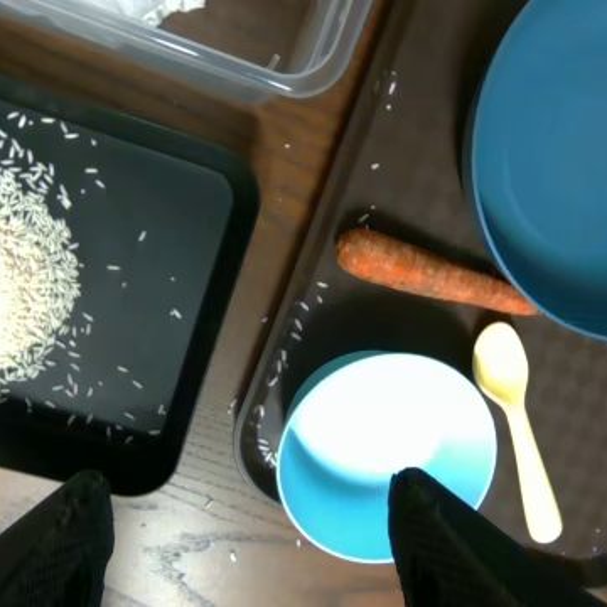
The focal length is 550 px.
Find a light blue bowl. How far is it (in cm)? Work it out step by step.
Location: (388, 412)
Endpoints: (286, 508), (474, 390)
Size in the image = sqrt((474 - 286)^2 + (508 - 390)^2) = 222 px
Actual size ≈ 11.9 cm
Distance = focal length * actual size / size in the image = 550 * 11.9 / 222 = 29.5 cm
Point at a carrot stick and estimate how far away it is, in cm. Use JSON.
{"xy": [381, 260], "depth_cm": 29.0}
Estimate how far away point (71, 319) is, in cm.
30.5
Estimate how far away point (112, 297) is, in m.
0.30
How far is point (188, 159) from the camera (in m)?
0.29
